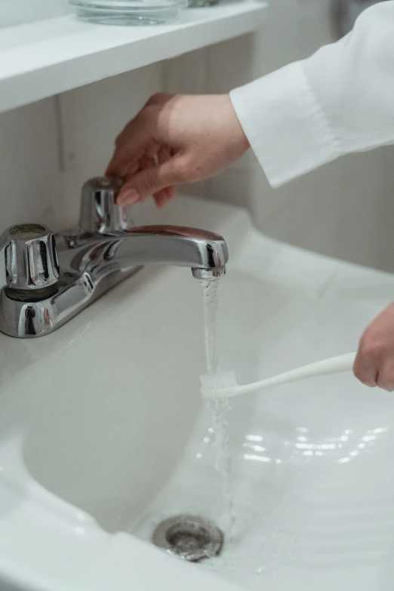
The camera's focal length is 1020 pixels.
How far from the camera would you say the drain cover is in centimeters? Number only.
84.3
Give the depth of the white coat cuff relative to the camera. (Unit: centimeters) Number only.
86.6
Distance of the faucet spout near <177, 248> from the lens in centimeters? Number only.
78.7
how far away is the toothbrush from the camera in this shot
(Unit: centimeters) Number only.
76.8
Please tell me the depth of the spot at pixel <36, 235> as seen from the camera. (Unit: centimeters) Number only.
76.2
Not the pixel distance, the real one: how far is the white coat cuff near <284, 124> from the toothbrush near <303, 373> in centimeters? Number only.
22.7
